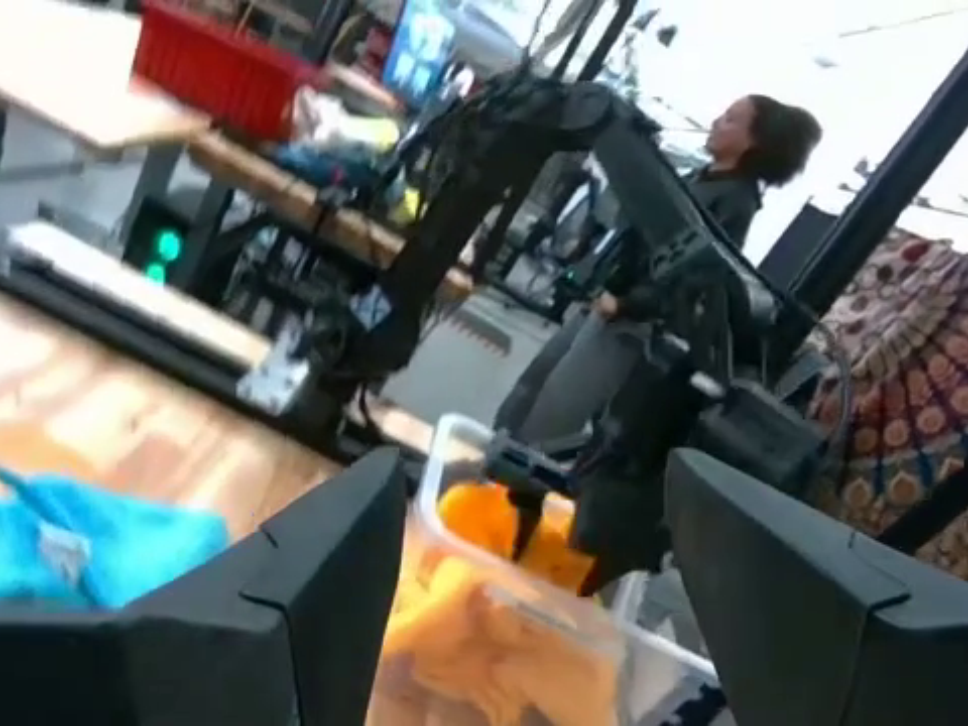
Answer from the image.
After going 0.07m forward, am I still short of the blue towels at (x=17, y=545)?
yes
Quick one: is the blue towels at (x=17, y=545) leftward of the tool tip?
yes
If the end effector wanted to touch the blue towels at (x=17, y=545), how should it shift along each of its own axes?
left by 0.211m, then down by 0.111m, then forward by 0.137m
